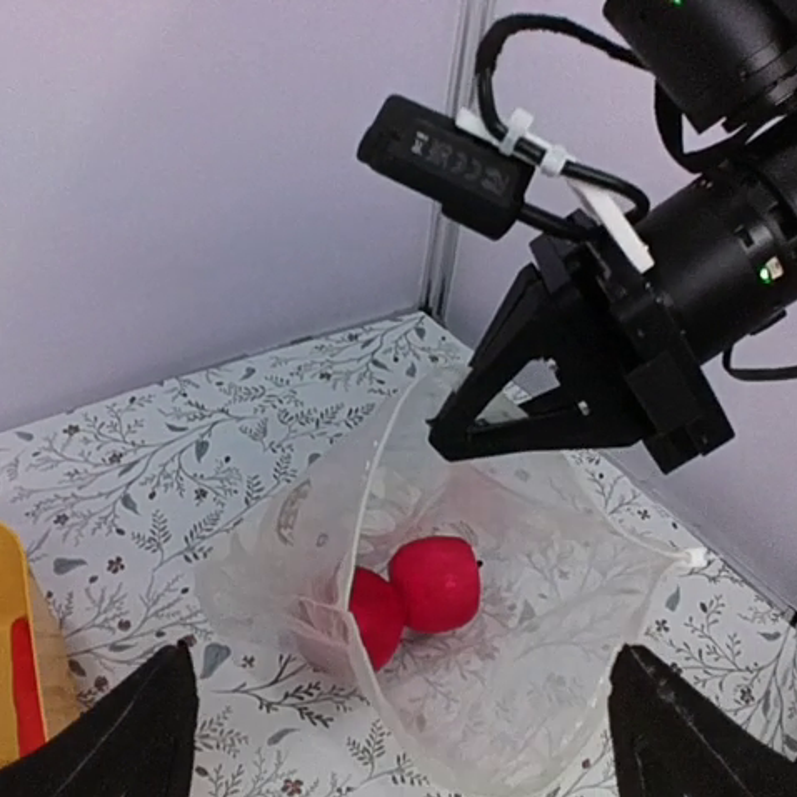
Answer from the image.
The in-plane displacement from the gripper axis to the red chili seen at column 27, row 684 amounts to 0.258 m to the left and 0.222 m down.
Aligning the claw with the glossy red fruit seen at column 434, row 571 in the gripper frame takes 0.021 m to the right and 0.190 m down.
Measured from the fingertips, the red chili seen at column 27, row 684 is 0.361 m away.
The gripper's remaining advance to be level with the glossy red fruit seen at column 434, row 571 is 0.231 m.
